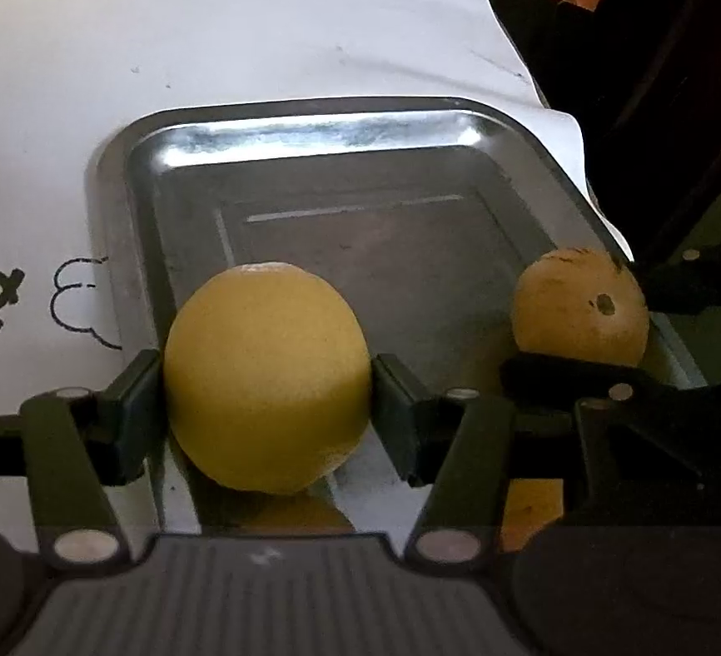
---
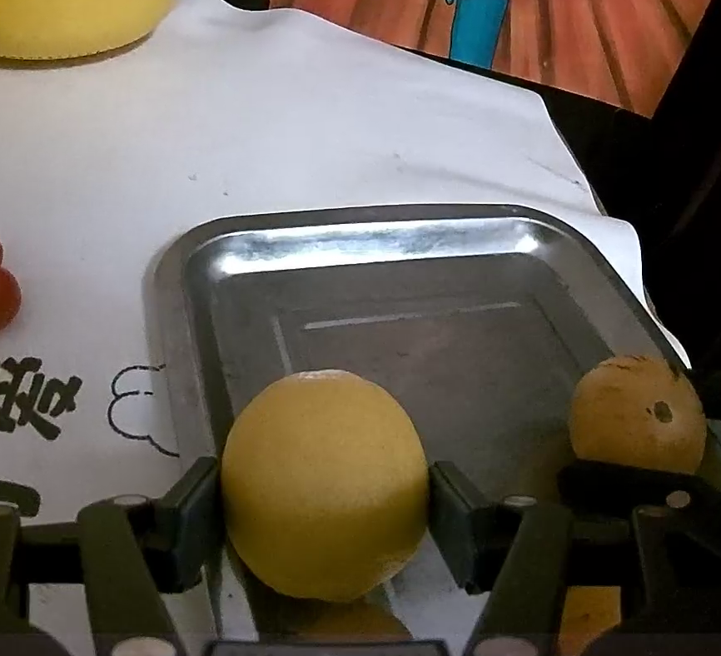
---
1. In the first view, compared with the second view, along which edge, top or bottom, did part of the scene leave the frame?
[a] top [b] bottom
[a] top
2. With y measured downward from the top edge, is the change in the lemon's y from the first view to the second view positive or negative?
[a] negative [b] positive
[b] positive
